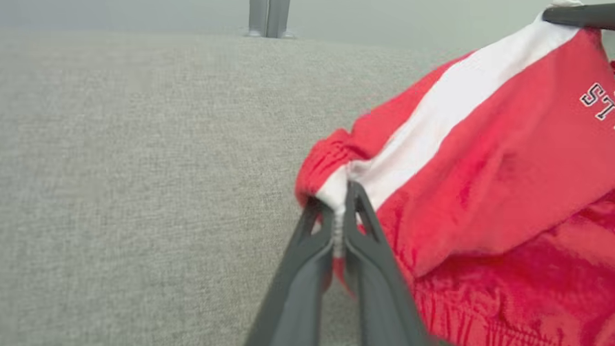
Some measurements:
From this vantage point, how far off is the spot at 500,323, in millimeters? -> 143 millimeters or so.
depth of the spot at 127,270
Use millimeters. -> That's 147 millimeters.
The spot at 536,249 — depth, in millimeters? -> Depth: 161 millimeters.
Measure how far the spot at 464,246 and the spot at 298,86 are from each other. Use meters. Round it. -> Around 0.18 meters.
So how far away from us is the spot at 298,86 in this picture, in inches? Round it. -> About 11 inches from the camera.
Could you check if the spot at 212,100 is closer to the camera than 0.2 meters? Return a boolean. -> false
